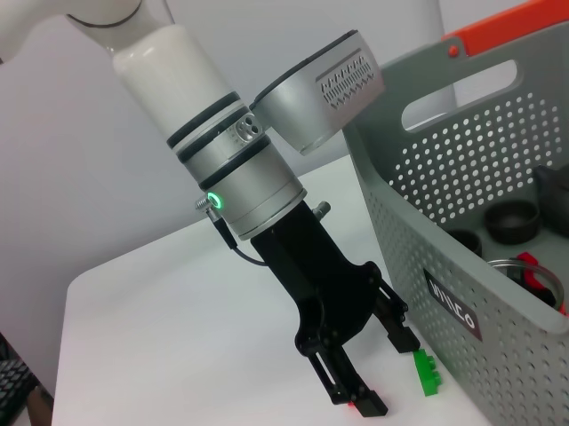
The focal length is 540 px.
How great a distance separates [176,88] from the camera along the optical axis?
328 millimetres

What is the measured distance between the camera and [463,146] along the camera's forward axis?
47.5 cm

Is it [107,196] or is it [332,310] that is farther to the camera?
[107,196]

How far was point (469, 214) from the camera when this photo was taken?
507 mm

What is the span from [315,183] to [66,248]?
0.354 meters

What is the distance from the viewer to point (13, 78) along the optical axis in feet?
2.089

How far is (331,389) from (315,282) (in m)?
0.083

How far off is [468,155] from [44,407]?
29.76 inches

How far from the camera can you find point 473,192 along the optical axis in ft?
1.628

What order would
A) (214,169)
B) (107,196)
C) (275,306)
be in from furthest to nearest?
(107,196)
(275,306)
(214,169)

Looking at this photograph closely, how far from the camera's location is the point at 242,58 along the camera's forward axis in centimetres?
69.8

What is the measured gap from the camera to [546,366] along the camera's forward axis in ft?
0.792

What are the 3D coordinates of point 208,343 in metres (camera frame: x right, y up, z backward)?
(-0.079, -0.125, -0.523)

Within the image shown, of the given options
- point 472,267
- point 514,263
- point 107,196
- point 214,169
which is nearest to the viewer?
point 472,267

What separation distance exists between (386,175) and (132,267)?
388 mm

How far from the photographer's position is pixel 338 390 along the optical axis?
0.373 m

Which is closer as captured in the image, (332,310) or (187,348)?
(332,310)

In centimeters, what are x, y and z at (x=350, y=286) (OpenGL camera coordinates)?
(4.1, -4.8, -36.2)

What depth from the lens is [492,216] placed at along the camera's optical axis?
1.639ft

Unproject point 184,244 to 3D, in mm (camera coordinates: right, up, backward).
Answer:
(-138, -38, -704)

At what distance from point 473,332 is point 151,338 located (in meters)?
0.362

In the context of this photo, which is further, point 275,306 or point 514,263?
point 275,306

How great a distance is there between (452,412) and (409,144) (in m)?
0.213
